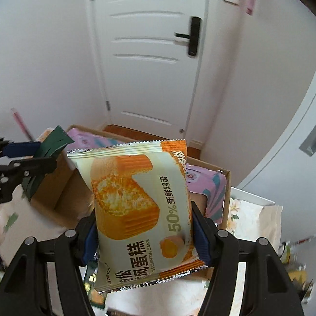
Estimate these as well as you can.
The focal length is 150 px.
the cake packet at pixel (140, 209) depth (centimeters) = 8.4
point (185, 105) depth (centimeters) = 107.4
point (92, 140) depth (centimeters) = 27.3
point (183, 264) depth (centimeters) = 8.3
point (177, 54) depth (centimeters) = 77.9
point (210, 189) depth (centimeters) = 26.2
